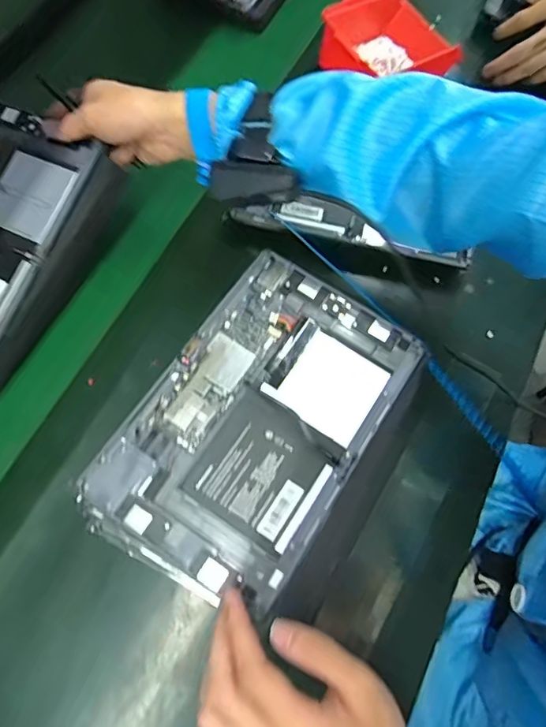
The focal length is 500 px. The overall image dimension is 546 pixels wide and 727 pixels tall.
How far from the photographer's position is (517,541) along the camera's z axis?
1.591 feet

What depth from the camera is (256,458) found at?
1.259 feet

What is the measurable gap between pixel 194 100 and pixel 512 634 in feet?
1.613

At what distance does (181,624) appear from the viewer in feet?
1.327

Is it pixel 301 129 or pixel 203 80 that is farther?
pixel 203 80

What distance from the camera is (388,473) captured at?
75.8 centimetres

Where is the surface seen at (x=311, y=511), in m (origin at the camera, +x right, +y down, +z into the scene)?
(0.029, 0.111, 0.372)

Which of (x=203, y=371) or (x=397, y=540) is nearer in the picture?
(x=203, y=371)

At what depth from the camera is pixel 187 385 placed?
0.402 metres

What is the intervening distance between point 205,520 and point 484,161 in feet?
1.036

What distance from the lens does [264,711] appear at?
260 mm

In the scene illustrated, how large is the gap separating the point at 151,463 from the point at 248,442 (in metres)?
0.075

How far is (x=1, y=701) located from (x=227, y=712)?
23.9 cm

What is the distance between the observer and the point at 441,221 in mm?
374

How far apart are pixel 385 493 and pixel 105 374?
47.6 cm

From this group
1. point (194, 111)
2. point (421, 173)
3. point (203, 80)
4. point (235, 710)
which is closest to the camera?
point (235, 710)

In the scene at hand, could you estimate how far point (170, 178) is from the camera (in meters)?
0.474

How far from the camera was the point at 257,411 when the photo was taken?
1.302ft

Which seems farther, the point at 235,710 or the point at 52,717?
the point at 52,717

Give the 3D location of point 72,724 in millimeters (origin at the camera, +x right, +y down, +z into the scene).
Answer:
(-154, 276, 381)

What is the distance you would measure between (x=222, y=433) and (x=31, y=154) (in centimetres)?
32.3

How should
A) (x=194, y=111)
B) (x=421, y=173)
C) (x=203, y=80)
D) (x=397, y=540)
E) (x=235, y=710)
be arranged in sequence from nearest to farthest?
1. (x=235, y=710)
2. (x=421, y=173)
3. (x=194, y=111)
4. (x=397, y=540)
5. (x=203, y=80)

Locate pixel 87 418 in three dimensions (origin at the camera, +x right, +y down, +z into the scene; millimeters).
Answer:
(-174, 52, 468)
